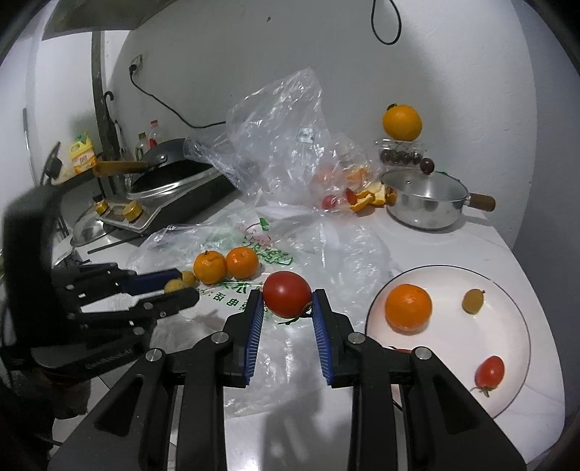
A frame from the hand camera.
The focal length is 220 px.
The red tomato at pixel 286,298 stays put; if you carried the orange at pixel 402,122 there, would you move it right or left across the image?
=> left
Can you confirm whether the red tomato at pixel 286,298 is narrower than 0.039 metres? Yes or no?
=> Yes
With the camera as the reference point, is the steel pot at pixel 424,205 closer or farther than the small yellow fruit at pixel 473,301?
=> farther
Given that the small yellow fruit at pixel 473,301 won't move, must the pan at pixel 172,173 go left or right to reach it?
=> right
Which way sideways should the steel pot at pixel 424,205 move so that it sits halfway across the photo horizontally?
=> left
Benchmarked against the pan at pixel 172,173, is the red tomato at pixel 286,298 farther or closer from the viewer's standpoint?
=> closer
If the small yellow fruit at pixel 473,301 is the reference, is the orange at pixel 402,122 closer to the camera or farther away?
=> farther
